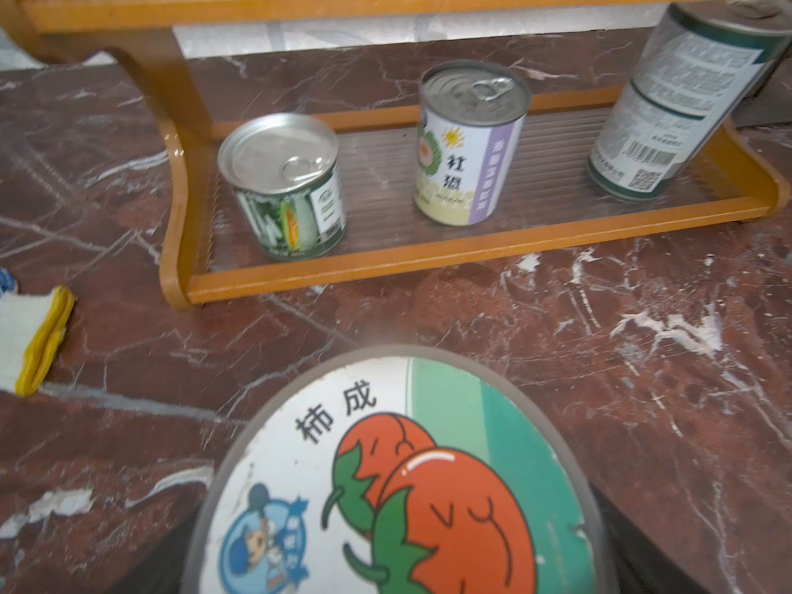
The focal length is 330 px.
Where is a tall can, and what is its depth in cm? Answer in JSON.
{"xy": [713, 46], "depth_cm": 20.3}
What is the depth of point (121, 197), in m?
0.298
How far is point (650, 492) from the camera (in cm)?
19.5
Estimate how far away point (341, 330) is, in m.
0.240
